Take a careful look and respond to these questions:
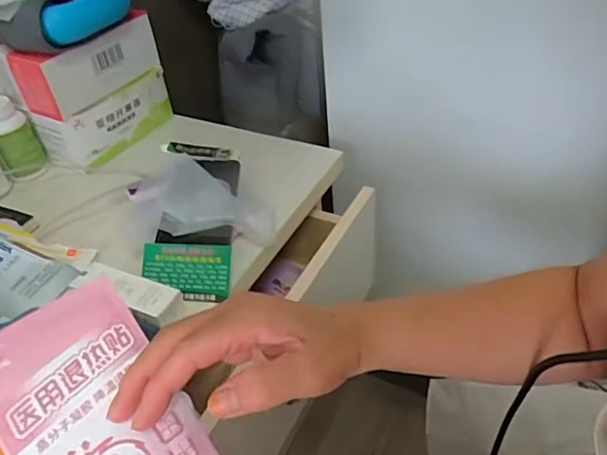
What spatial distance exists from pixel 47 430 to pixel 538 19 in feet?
1.618

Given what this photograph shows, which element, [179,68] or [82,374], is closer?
[82,374]

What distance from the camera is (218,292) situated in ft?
1.589

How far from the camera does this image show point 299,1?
762 millimetres

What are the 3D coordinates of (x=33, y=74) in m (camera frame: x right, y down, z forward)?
(-0.304, -0.173, 0.578)

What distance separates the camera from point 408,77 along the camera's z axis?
586 millimetres

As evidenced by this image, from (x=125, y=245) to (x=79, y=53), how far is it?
0.770 feet

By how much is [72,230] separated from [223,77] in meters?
0.410

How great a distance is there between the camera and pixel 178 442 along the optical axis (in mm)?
283

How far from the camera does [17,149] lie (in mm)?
638

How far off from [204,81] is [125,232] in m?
0.517

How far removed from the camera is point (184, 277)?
19.38 inches

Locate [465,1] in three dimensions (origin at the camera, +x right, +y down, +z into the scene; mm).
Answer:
(142, -199, 444)

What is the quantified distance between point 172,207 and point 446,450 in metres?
0.406

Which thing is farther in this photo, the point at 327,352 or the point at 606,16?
the point at 606,16

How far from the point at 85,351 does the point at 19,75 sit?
1.458 ft

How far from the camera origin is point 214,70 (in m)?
0.959

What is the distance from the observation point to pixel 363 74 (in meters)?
0.579

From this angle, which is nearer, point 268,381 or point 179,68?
point 268,381

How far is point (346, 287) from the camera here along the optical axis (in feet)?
2.747

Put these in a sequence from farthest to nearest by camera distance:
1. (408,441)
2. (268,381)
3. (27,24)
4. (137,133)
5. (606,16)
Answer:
(408,441) > (137,133) > (27,24) > (606,16) > (268,381)

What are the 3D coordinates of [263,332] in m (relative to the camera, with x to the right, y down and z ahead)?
(-0.021, 0.055, 0.276)

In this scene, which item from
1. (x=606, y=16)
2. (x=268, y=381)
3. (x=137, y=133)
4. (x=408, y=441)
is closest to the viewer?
(x=268, y=381)
